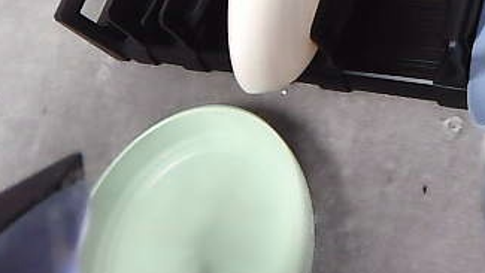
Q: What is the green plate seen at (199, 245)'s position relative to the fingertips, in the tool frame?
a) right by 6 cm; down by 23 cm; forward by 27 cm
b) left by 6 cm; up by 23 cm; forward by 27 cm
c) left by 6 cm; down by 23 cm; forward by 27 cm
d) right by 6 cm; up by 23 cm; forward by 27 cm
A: c
